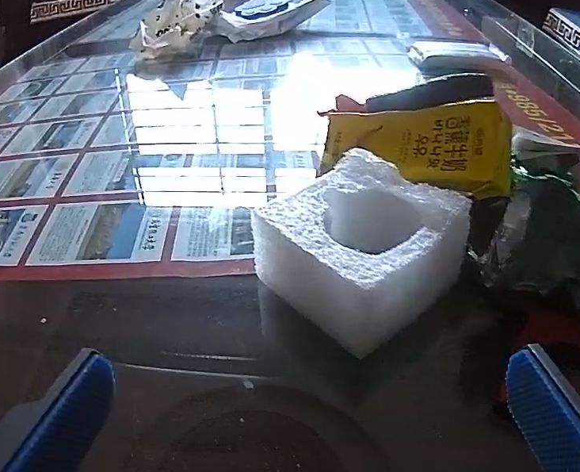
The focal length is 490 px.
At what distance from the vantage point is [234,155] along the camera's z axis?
399mm

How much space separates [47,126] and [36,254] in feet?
0.741

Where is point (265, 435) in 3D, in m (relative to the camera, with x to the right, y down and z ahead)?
(-0.011, 0.087, 0.200)

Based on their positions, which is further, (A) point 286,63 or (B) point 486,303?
(A) point 286,63

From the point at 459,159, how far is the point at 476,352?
107 millimetres

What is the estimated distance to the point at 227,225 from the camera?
322 mm

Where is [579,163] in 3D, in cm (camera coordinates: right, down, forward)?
(22.5, -5.5, 32.9)

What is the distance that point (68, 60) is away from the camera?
668mm

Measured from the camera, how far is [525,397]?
9.7 centimetres

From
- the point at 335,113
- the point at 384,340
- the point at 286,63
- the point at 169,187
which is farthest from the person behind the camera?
the point at 286,63

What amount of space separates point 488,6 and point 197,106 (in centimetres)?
83.0

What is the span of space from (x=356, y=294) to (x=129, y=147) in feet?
0.963

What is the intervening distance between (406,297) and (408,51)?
1.688ft

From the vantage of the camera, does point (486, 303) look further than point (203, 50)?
No

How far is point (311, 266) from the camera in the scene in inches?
8.75

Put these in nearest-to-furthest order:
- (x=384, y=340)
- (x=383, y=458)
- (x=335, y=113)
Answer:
(x=383, y=458) → (x=384, y=340) → (x=335, y=113)

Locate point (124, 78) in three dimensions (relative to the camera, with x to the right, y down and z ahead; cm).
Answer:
(-21.1, -19.6, 57.0)

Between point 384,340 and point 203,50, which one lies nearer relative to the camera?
point 384,340

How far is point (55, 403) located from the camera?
85 millimetres

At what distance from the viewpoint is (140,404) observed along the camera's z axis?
0.698 feet

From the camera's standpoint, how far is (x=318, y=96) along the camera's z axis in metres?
0.498

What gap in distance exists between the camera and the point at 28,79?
611 millimetres

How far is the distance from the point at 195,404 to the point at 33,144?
34.9 centimetres
